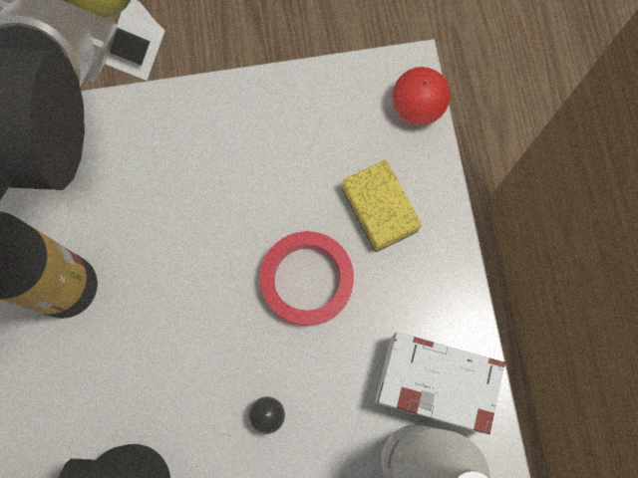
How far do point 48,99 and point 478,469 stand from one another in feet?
1.369

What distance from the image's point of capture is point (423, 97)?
790 millimetres

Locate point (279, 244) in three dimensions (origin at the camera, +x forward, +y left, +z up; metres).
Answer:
(0.788, 0.045, -0.006)

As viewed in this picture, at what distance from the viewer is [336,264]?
798 millimetres

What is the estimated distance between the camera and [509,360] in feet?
5.402

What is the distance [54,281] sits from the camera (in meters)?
0.683

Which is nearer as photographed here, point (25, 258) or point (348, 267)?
point (25, 258)

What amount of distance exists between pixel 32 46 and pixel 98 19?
0.381ft

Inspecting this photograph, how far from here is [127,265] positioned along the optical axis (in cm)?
80.9

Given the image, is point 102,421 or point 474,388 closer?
point 474,388

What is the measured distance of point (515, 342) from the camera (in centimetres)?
165.7

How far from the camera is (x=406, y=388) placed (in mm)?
713

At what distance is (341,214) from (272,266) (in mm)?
107

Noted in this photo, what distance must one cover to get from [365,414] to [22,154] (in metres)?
0.551

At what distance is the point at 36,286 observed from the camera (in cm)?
65.5

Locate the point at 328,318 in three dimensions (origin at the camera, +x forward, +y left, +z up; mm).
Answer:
(768, -11, -88)

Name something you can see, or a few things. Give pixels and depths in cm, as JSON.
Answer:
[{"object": "ball", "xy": [266, 415], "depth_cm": 72.8}, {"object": "box", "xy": [441, 382], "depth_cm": 71.4}]

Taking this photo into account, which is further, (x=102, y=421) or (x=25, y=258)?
(x=102, y=421)
